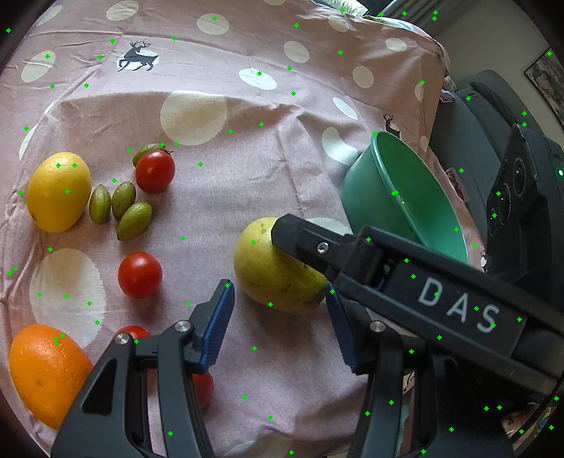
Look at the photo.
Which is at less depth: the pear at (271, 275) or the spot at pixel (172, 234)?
The pear at (271, 275).
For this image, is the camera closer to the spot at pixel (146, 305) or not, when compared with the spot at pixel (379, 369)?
No.
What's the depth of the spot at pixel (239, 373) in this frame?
Approximately 4.5 inches.
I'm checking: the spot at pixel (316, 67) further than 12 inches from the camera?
Yes.
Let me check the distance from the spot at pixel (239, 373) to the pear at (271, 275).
Approximately 2.9 inches.
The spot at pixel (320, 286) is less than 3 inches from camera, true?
No.
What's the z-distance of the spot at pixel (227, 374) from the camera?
Approximately 4.4 inches.
